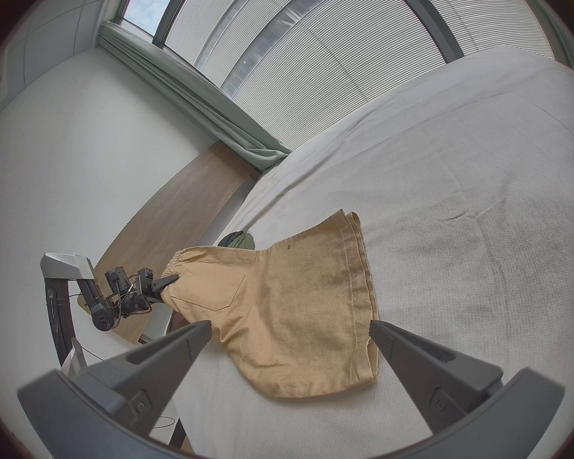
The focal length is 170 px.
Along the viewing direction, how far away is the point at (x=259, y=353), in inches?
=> 8.1 in.
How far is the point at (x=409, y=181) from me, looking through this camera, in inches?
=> 9.0 in.
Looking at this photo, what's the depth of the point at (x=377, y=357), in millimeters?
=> 118 mm.
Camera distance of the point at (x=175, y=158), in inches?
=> 41.2 in.
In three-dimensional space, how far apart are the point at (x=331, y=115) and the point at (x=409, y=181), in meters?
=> 1.021 m.
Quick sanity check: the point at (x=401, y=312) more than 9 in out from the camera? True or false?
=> False.
